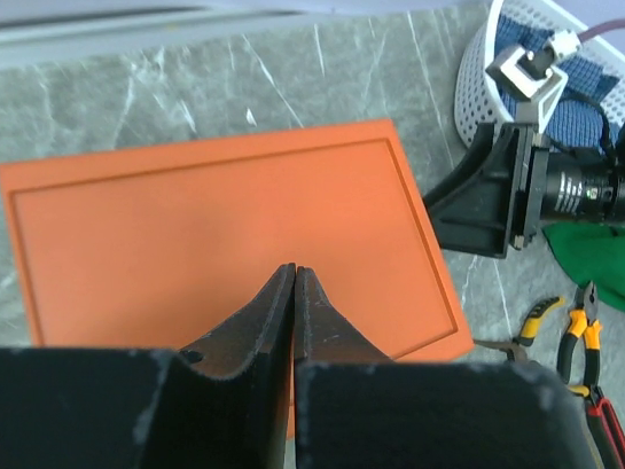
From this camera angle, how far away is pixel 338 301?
0.840 feet

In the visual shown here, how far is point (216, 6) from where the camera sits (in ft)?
1.51

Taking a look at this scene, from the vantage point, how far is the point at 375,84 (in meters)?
0.51

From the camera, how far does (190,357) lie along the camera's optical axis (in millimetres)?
74

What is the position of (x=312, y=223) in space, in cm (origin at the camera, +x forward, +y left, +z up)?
(26.2, 0.0, 0.7)

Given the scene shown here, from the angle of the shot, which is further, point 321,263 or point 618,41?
point 618,41

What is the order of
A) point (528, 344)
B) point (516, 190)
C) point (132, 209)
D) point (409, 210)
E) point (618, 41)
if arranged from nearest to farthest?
point (132, 209), point (409, 210), point (516, 190), point (528, 344), point (618, 41)

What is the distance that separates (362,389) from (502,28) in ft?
2.05

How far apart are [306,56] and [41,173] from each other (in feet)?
1.12

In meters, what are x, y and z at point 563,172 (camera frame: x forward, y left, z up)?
(0.337, -0.191, 0.047)

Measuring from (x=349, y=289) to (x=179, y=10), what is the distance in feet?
1.16

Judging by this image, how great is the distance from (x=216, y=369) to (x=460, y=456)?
1.78 inches

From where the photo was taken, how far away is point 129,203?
8.72 inches

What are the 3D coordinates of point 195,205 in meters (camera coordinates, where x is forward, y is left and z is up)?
(0.235, 0.061, 0.015)

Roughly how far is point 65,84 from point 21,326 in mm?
196

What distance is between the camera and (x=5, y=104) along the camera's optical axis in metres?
0.34

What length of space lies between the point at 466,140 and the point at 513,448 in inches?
21.49

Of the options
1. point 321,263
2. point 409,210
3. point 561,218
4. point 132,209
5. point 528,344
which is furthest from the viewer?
point 528,344

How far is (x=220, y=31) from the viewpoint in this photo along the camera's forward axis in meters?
0.45

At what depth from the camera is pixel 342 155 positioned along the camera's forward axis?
0.929 feet

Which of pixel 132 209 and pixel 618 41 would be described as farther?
pixel 618 41

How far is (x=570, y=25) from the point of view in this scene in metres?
0.57

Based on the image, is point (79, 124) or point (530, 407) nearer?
point (530, 407)
